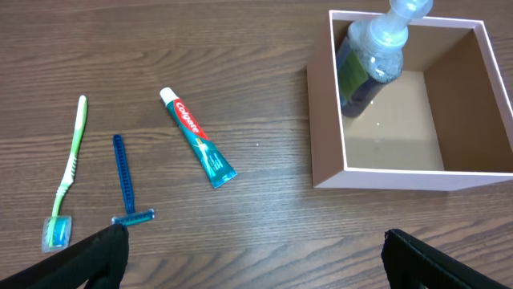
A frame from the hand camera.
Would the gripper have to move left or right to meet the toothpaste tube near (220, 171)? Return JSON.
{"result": "left"}
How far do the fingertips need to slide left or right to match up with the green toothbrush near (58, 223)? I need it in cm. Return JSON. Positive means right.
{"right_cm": -21.9}
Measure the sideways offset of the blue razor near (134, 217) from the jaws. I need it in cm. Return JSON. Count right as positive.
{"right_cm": -14.2}
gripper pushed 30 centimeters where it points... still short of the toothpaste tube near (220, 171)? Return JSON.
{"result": false}
